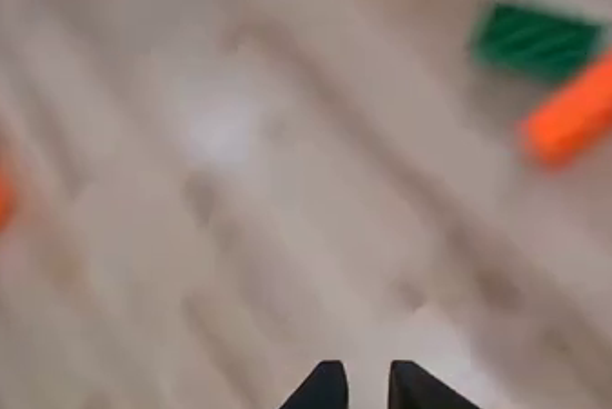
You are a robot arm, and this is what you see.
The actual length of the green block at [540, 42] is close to 0.062 m.
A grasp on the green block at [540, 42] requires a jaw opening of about 0.034 m.
